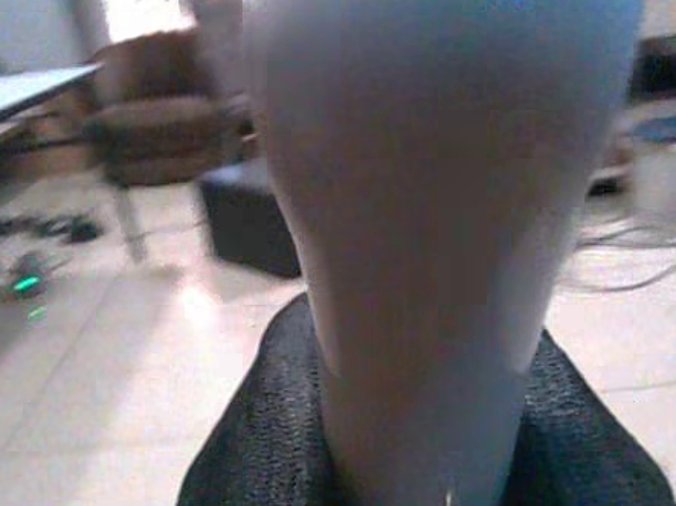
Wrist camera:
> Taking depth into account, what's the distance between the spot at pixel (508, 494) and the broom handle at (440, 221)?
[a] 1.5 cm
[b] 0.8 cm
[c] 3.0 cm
[c]
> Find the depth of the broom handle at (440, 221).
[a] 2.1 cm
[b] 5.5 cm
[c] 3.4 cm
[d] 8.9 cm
[b]
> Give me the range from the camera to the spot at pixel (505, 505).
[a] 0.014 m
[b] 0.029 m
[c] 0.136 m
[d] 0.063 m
[d]
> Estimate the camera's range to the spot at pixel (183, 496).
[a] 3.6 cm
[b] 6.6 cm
[b]
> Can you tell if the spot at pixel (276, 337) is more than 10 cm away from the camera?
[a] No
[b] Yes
[a]
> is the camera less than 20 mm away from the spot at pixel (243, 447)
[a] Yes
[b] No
[b]
